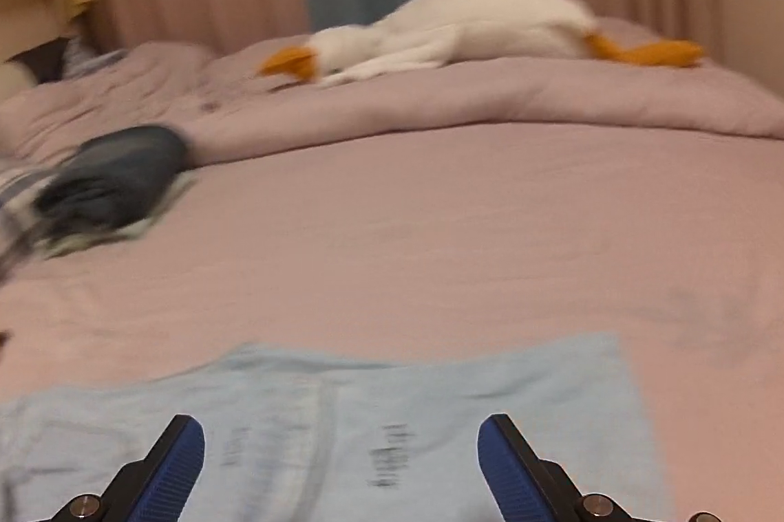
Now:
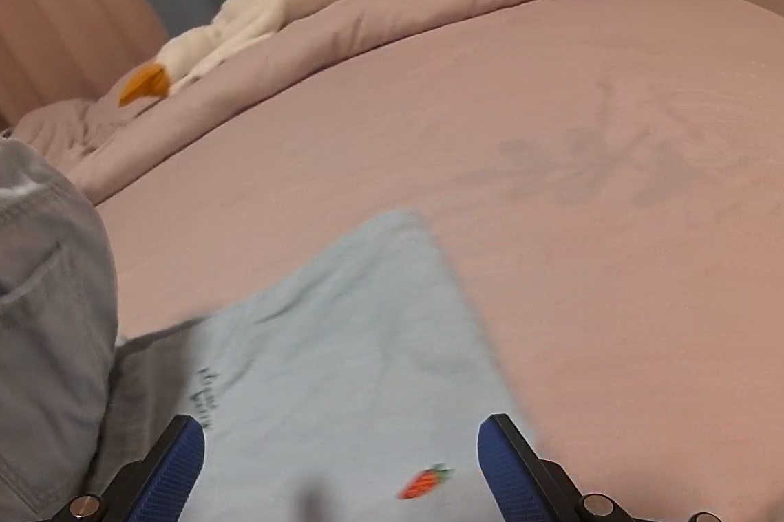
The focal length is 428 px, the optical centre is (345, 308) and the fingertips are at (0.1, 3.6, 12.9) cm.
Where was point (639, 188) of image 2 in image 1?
[772, 372]
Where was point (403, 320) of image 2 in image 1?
[608, 441]
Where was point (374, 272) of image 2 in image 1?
[586, 388]
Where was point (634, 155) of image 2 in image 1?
[772, 339]
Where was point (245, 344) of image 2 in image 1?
[449, 413]
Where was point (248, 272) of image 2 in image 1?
[414, 324]
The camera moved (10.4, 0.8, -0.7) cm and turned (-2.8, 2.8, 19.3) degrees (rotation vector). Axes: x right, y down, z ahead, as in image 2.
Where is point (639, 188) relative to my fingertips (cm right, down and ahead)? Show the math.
In image 1: (772, 372)
Lens distortion: too large to triangulate
Depth by eye ≈ 19.4 cm
Right of the camera ≈ 16.7 cm
Down from the camera ≈ -6.8 cm
From the fingertips = (right, down, depth) - fingertips = (16.7, -6.8, 19.4) - (0.1, 3.6, 12.9) = (16.6, -10.4, 6.5) cm
Is that point where the fingertips would close? no
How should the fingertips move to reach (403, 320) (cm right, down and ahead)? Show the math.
In image 1: (608, 441)
Lens distortion: too large to triangulate
Depth by eye ≈ 20.7 cm
Right of the camera = (x - centre x) * depth / focal length = (403 - 345) * 20.7 / 428 = 2.8 cm
Down from the camera = (y - centre y) * depth / focal length = (320 - 308) * 20.7 / 428 = 0.6 cm
From the fingertips = (right, down, depth) - fingertips = (2.8, 0.6, 20.7) - (0.1, 3.6, 12.9) = (2.7, -3.0, 7.8) cm
Is that point where the fingertips would close? no
